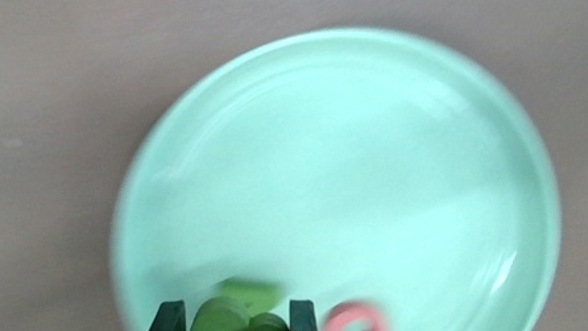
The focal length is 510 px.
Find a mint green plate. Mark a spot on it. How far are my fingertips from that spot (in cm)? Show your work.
Where the fingertips would meet: at (235, 327), depth ≈ 16.4 cm
Mint green plate: at (343, 165), depth ≈ 24.2 cm
Forward = object depth - fingertip depth = 24.2 - 16.4 = 7.8 cm
Right of the fingertips ≈ 4.6 cm
Down from the fingertips ≈ -4.9 cm
Straight-line distance = √(forward² + right² + down²) = √(7.8² + 4.6² + (-4.9)²) = 10.3 cm
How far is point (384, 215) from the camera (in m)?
0.25
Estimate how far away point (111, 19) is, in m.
0.23
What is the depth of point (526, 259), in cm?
24.1
